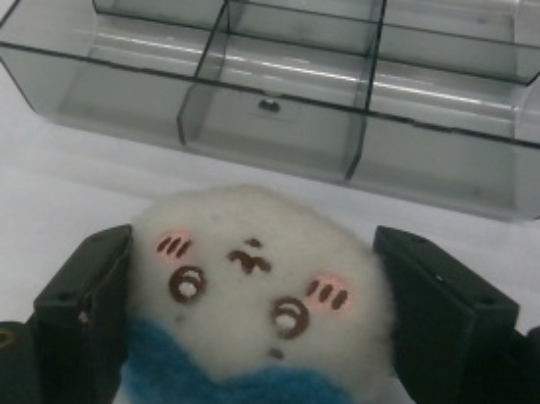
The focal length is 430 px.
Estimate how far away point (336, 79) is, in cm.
17.4
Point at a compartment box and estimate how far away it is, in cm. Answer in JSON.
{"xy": [436, 102], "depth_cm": 16.6}
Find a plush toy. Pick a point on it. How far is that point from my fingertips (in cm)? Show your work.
Where the fingertips would meet: at (243, 259), depth ≈ 11.2 cm
Plush toy: at (260, 306), depth ≈ 7.2 cm
Ahead = object depth − fingertip depth = 7.2 − 11.2 = -4.0 cm
Right of the fingertips ≈ 0.0 cm
Down from the fingertips ≈ 0.6 cm
Distance = √(ahead² + right² + down²) = √((-4.0)² + 0.0² + 0.6²) = 4.0 cm
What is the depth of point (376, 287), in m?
0.078
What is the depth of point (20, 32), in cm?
14.3
